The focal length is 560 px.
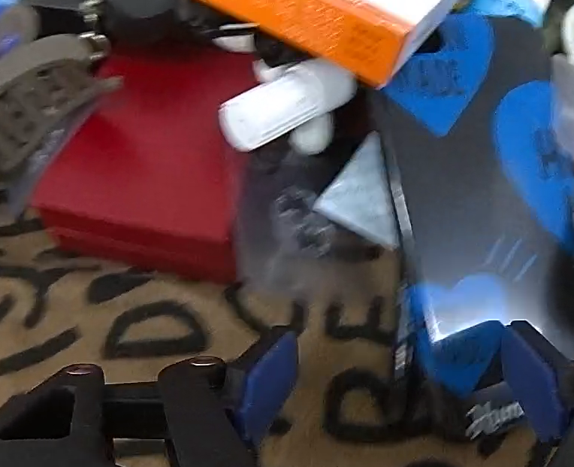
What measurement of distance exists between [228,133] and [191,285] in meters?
0.053

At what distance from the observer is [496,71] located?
6.75 inches

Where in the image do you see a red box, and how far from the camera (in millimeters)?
(148, 172), 175 millimeters

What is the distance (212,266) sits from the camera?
0.584ft

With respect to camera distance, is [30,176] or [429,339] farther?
[30,176]

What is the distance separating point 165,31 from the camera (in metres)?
0.183

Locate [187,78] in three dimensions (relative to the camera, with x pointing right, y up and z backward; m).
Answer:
(-0.037, 0.054, -0.195)

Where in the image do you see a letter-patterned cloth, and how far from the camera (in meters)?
(5, 330), 0.179 meters

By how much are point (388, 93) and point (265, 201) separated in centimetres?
5.1

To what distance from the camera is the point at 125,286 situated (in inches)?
7.30

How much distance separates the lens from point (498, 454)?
15.5 cm

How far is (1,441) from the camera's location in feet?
0.246

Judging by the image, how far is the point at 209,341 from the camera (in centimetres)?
17.8

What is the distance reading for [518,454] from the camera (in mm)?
154

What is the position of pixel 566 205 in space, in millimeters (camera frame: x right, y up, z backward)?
(90, 8, -165)

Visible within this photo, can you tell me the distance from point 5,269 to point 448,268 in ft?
0.506

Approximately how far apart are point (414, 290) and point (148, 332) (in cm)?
8.7

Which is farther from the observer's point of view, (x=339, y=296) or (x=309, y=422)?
(x=339, y=296)

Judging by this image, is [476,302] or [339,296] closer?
[476,302]
